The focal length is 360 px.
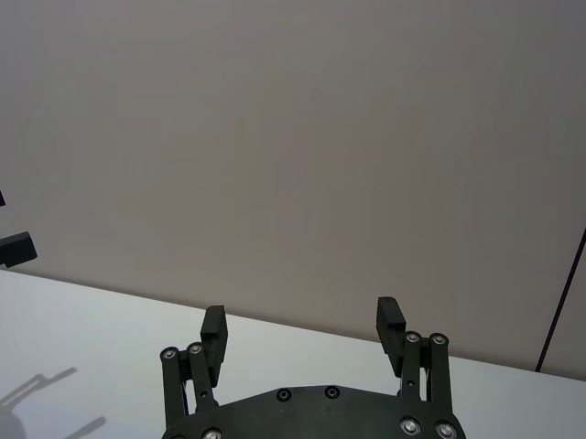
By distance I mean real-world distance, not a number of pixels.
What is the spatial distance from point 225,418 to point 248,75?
1.088ft

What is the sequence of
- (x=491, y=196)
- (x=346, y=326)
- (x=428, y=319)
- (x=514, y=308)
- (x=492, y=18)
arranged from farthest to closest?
1. (x=346, y=326)
2. (x=428, y=319)
3. (x=514, y=308)
4. (x=491, y=196)
5. (x=492, y=18)

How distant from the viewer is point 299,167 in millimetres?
388

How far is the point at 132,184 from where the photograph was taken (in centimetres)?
45.4

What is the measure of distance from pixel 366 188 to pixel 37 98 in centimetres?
42.0

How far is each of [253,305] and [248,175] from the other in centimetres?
18.8

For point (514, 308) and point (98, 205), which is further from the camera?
point (98, 205)

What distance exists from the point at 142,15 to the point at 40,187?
297 millimetres

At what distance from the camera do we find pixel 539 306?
1.280 ft

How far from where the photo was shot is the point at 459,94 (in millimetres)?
323

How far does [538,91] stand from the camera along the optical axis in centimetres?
31.0

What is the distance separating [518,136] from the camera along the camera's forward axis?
0.326 meters

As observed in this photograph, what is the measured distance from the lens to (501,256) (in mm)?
374

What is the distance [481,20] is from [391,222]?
0.656ft

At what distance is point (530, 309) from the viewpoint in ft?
1.290

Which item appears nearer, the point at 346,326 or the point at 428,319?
the point at 428,319

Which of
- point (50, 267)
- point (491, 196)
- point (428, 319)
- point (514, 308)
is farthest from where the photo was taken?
point (50, 267)

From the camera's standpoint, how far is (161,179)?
0.440m

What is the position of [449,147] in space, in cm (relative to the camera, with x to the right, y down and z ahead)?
(14.7, -6.9, 34.2)

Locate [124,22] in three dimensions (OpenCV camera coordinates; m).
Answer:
(-0.177, -0.207, 0.372)

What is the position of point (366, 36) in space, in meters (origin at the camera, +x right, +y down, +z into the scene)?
(0.066, -0.168, 0.327)

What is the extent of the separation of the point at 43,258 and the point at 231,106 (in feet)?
1.381
